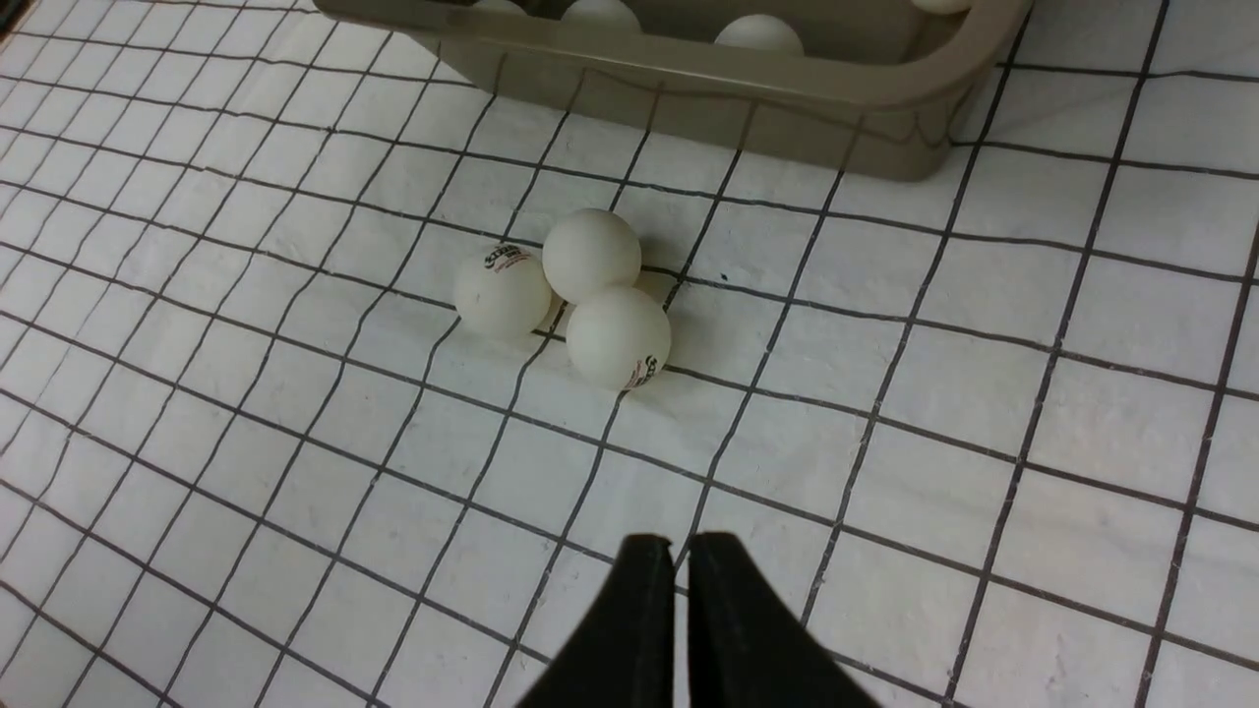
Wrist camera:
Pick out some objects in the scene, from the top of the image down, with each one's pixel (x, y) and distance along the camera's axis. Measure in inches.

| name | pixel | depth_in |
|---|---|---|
| white ping pong ball | [768, 32] | 13.8 |
| gray plastic bin | [880, 88] | 10.3 |
| white ping pong ball | [587, 252] | 13.7 |
| white ping pong ball | [503, 290] | 14.0 |
| white ping pong ball | [618, 338] | 12.8 |

